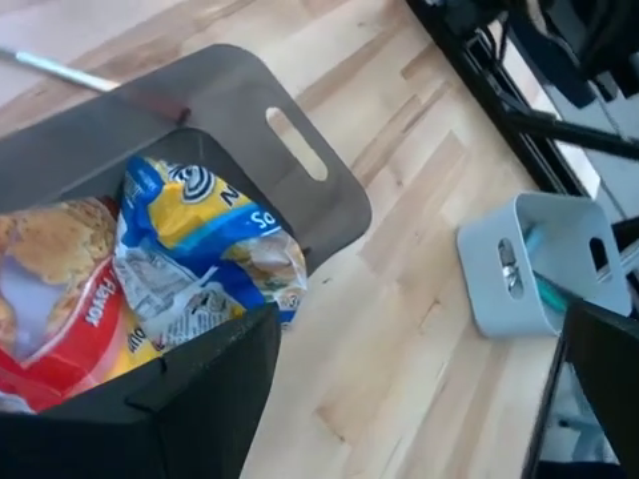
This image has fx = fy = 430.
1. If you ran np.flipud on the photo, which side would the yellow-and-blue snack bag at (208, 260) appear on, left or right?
left
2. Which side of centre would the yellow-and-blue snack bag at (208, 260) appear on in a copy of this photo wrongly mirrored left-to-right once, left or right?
right
